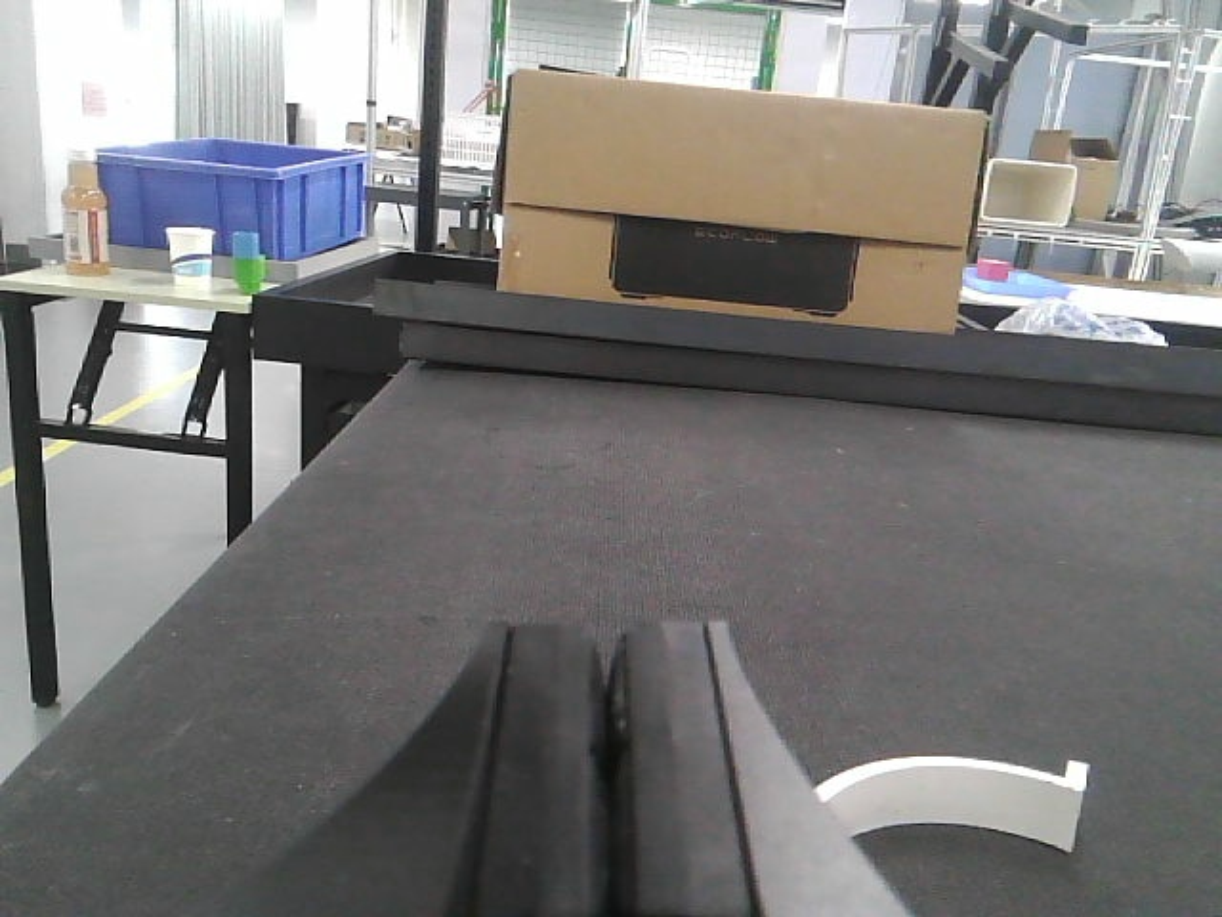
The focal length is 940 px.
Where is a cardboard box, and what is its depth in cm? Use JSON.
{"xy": [745, 191], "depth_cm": 90.4}
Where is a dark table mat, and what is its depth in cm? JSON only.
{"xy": [764, 516], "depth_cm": 63.5}
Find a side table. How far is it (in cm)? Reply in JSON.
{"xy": [115, 287], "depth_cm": 133.7}
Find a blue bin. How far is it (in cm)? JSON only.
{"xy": [230, 197], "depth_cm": 141.6}
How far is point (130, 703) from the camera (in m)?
0.391
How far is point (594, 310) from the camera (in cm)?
90.1
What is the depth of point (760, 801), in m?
0.081
